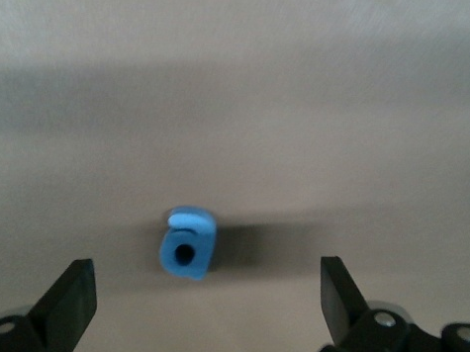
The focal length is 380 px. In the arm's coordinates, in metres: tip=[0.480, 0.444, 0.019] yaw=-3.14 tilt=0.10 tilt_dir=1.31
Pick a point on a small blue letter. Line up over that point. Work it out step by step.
Small blue letter: pixel (187, 244)
Where the gripper would land: (210, 246)
Gap right in the picture ~ -0.012 m
Gap up in the picture ~ -0.001 m
Picture right, in the arm's axes = (cos(yaw), sin(yaw)) = (cos(-3.14), sin(-3.14)) = (-1.000, -0.002)
Picture up, in the arm's axes = (-sin(yaw), cos(yaw)) = (0.002, -1.000)
Move = gap right * picture right + gap up * picture up = -0.012 * (-1.000, -0.002) + (-0.001) * (0.002, -1.000) = (0.012, 0.001) m
Goal = tip + move = (0.480, 0.444) + (0.012, 0.001) = (0.492, 0.445) m
Distance to move = sqrt(0.012**2 + 0.001**2) = 0.012 m
Lined up to begin with (within 0.02 m)? 0.012 < 0.02, so yes
